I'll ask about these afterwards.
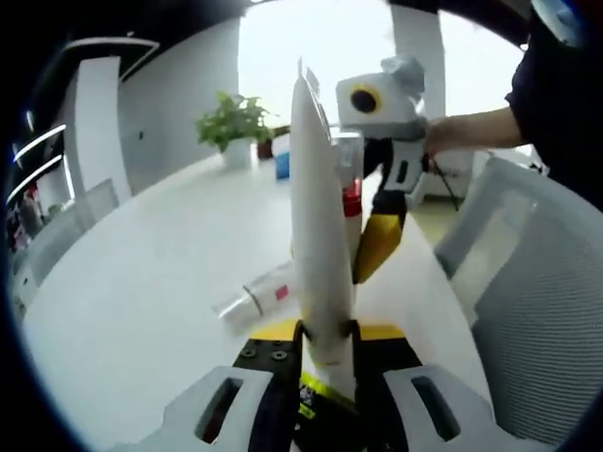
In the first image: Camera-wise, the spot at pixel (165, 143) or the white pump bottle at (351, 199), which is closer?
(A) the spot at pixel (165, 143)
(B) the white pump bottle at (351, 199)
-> (B)
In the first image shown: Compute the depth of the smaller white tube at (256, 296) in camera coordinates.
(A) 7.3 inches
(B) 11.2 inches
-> (A)
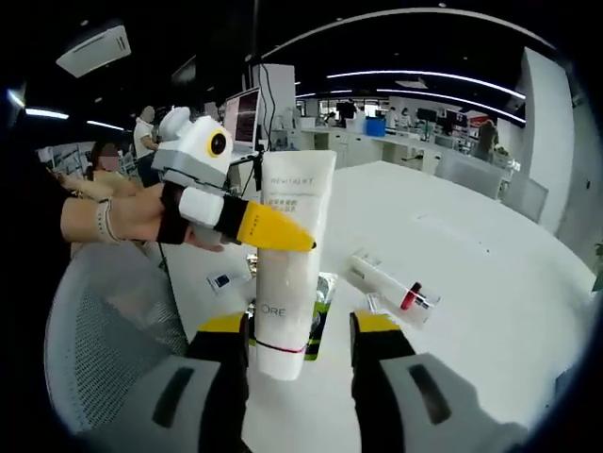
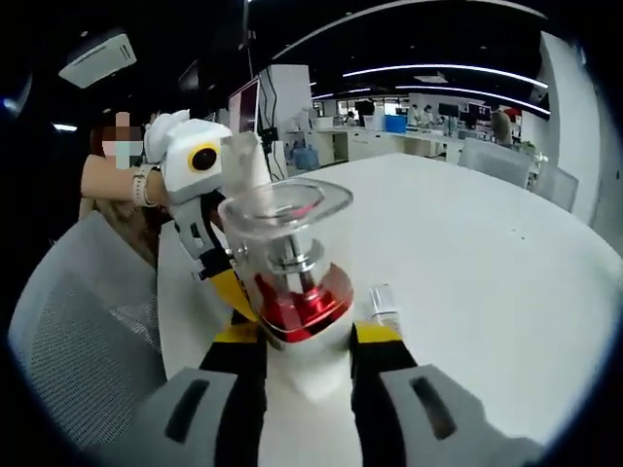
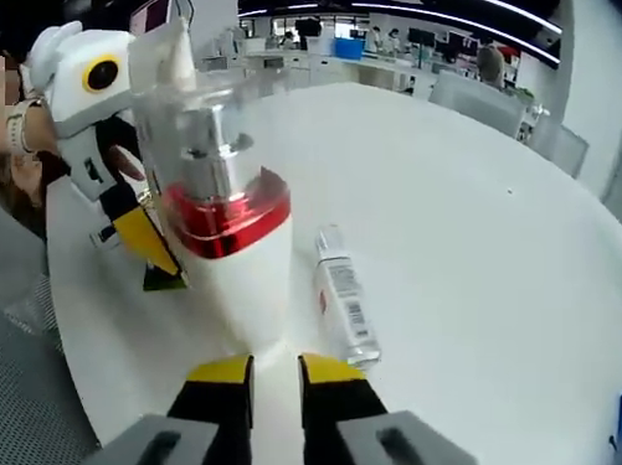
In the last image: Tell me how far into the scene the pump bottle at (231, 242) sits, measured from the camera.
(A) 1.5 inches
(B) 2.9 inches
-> (B)
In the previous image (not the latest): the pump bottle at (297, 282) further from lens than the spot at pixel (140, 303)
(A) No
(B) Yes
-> (A)
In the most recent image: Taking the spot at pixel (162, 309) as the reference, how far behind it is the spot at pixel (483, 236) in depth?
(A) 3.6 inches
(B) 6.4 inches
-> (A)
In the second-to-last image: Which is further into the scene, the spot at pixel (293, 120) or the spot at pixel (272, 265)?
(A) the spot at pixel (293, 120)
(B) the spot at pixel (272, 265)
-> (A)
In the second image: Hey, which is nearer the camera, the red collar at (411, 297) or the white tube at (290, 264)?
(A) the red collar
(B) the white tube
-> (B)
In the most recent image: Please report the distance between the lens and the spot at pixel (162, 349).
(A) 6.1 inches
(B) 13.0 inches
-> (A)
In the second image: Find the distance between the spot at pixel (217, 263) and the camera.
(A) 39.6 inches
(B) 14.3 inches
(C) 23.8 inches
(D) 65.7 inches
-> (B)
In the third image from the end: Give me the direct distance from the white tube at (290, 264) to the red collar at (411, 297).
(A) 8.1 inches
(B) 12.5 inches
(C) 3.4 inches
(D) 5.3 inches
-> (A)
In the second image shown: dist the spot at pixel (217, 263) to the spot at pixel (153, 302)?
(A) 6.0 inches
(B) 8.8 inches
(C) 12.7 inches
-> (A)
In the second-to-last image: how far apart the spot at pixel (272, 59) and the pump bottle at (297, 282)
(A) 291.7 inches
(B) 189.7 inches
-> (B)
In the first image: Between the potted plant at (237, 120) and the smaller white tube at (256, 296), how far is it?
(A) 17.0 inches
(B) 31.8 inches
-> (B)
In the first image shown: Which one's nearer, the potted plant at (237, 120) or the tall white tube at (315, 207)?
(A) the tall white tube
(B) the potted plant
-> (A)
